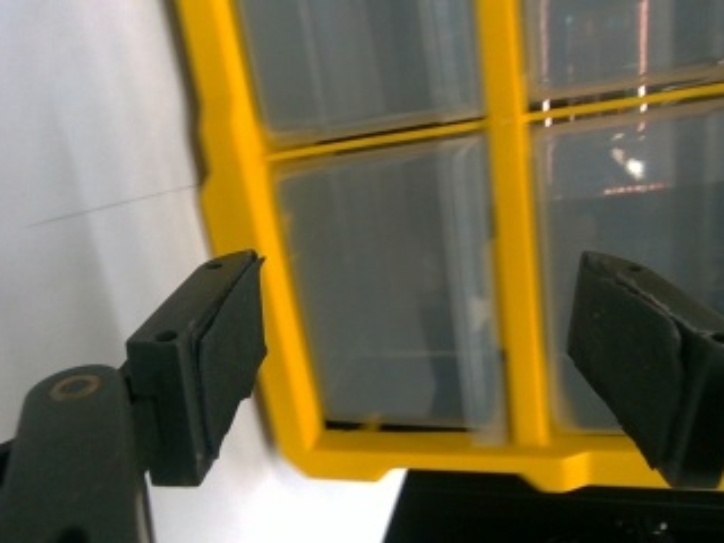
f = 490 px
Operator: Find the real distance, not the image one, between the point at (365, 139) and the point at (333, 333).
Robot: 7.8 cm
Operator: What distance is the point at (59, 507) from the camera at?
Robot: 5.0 cm
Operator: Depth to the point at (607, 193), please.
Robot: 15.7 cm
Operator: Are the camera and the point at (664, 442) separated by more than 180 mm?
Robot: no
